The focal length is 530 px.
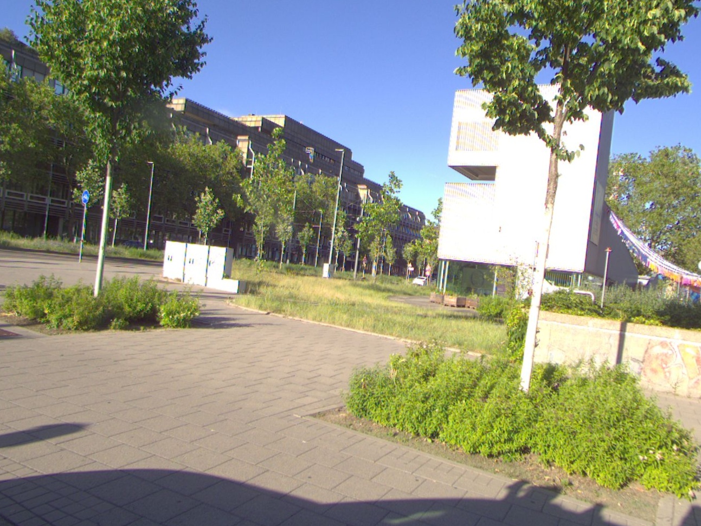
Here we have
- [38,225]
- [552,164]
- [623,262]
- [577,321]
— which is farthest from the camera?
[38,225]

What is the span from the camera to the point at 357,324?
1108 cm

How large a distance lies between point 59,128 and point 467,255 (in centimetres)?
5167

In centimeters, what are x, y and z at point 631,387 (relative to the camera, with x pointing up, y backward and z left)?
(-118, -506, -277)

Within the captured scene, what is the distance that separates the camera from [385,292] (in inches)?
1252

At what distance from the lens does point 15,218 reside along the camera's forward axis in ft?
227

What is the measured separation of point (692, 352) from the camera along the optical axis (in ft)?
24.5

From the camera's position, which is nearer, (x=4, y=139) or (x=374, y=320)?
(x=374, y=320)

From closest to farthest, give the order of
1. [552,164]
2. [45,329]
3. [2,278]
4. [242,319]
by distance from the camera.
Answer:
[552,164] → [45,329] → [242,319] → [2,278]

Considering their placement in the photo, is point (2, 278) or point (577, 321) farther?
point (2, 278)

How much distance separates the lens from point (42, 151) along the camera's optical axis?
59.6 meters

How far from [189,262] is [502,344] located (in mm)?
13247

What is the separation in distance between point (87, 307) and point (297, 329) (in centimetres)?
351

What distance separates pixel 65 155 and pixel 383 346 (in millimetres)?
59727

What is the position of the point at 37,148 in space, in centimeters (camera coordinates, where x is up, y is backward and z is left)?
(1091, -5596, 3095)

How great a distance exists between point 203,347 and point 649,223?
69.7m

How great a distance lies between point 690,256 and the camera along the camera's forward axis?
62.0 m

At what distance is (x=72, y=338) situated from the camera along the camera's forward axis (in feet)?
23.8

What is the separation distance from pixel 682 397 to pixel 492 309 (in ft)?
52.8

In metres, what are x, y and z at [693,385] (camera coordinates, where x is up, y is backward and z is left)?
(-1.72, -7.44, -5.01)

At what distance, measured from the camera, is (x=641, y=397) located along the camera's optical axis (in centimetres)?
488

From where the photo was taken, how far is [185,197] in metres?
71.6

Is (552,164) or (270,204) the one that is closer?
(552,164)
